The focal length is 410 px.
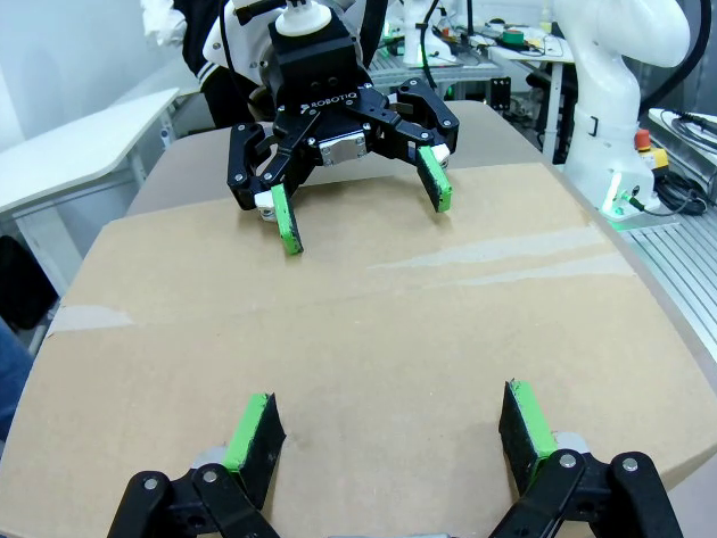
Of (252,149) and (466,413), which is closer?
(466,413)

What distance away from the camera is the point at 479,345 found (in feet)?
0.549

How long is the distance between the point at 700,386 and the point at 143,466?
9.50 inches

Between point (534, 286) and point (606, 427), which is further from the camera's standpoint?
point (534, 286)

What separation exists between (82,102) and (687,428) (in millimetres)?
2364

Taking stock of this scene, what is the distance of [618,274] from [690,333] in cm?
17.6

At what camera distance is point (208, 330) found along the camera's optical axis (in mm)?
198

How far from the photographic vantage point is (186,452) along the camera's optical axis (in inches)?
5.70

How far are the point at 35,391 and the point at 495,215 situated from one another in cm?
29.1

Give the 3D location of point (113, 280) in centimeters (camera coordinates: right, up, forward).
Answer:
(-15.9, -0.7, 23.6)

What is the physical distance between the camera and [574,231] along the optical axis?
0.234 metres

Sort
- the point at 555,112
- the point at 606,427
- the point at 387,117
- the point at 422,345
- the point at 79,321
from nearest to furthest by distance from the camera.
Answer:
1. the point at 606,427
2. the point at 422,345
3. the point at 79,321
4. the point at 387,117
5. the point at 555,112

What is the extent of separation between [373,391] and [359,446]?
0.075 ft

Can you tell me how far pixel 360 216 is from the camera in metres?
0.262

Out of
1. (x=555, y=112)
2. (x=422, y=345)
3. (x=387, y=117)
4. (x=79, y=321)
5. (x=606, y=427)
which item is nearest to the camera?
(x=606, y=427)

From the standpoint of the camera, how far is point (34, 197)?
0.670m

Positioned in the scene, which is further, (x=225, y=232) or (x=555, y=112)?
(x=555, y=112)

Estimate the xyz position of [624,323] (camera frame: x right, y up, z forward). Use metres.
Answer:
(0.132, -0.027, 0.174)

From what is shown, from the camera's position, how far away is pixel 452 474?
124mm

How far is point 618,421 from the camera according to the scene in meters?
0.129

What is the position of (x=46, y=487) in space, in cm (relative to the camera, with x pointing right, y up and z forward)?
(-13.8, -9.6, 12.5)

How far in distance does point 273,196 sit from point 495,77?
1.602 metres

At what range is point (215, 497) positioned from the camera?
8.2cm
